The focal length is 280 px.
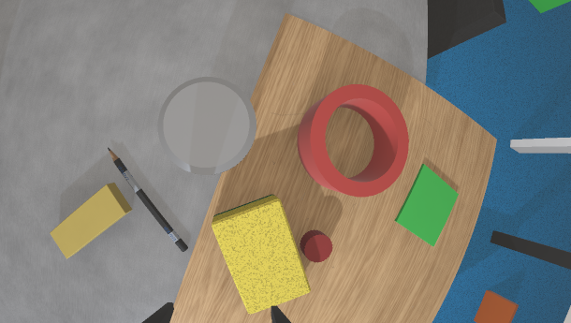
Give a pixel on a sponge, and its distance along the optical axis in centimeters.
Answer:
(261,253), 24.3 centimeters

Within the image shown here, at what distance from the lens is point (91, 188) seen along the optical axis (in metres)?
0.243

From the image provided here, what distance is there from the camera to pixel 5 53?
0.211 meters

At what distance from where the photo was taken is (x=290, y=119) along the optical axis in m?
0.283

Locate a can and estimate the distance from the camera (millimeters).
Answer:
[207,125], 137 millimeters

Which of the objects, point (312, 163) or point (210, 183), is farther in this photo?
point (210, 183)

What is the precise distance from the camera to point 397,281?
31.3cm

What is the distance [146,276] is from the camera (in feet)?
0.840

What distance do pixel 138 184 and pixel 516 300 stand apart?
8.924 ft

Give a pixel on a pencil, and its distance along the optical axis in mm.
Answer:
(148, 202), 250 mm

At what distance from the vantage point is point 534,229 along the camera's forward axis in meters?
1.568

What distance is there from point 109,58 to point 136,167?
0.126 metres

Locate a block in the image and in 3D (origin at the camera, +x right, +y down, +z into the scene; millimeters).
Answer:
[91,219], at (-191, 57, 224)

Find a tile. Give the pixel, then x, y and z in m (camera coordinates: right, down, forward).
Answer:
(427, 206), at (0.177, 0.053, 0.314)

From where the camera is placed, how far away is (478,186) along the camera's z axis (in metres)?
0.339

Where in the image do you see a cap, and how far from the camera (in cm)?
[315, 245], 27.0 cm

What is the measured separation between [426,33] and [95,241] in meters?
0.485

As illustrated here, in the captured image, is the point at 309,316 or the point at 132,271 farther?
the point at 309,316

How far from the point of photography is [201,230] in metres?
0.266

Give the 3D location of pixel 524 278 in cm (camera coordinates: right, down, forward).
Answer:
(202.2, 90.5, 157.5)

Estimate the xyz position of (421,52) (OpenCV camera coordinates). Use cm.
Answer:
(18.2, -14.1, 32.0)

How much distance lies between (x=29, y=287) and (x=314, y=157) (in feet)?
1.266
